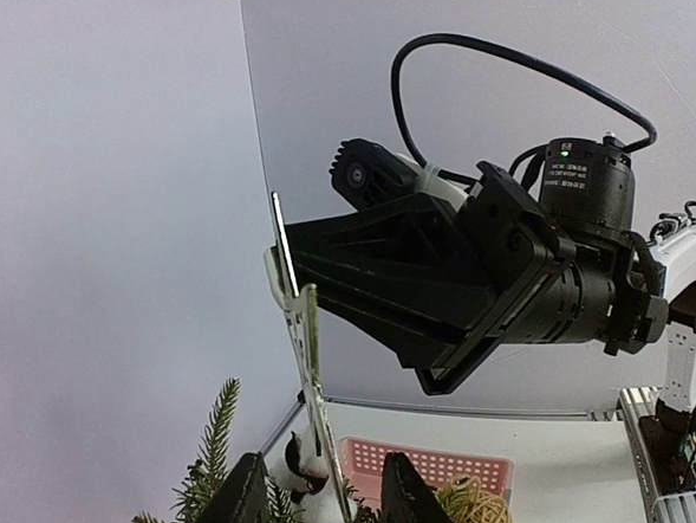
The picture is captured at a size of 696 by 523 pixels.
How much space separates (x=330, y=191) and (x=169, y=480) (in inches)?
23.39

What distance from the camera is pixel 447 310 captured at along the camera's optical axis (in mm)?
143

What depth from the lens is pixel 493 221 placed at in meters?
0.16

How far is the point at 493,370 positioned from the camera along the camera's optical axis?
2.558 feet

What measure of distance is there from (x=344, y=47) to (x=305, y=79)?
0.10 metres

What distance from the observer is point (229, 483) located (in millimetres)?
74

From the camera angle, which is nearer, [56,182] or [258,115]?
[56,182]

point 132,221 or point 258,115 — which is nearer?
point 132,221

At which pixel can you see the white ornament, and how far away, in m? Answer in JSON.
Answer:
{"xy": [304, 473], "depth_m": 0.218}

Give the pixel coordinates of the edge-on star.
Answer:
(304, 342)

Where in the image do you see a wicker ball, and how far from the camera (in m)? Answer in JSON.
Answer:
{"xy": [479, 514], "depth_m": 0.226}

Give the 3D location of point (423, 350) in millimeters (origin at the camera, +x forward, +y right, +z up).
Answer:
(156, 30, -35)

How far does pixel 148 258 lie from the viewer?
0.52m

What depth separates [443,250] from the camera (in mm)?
163

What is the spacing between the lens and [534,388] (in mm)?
757

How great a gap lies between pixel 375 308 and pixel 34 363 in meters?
0.42

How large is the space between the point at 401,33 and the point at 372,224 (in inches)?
24.37

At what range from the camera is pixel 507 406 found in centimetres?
79.0

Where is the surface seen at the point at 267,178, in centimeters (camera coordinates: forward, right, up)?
(81.0, -16.5, 17.3)

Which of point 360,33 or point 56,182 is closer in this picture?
point 56,182
